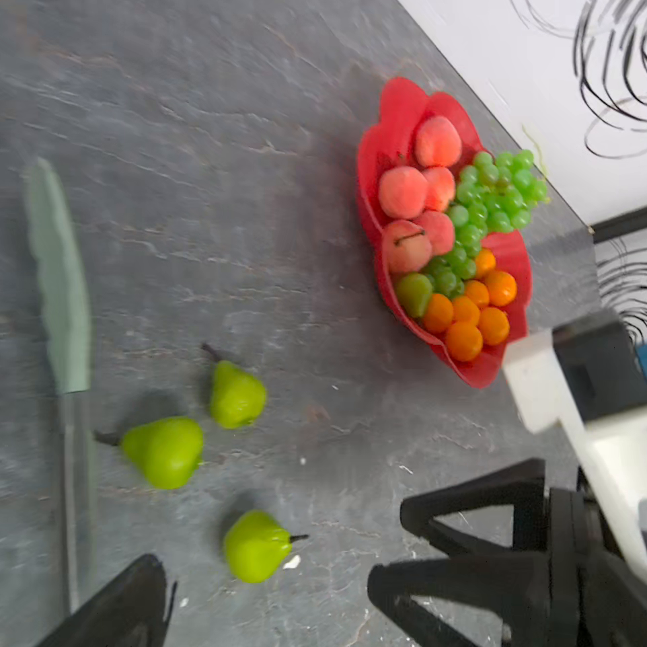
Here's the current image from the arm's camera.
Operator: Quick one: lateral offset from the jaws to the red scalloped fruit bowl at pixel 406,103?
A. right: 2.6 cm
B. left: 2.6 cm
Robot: A.
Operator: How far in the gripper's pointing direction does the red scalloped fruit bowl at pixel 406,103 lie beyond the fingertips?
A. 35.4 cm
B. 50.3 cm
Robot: A.
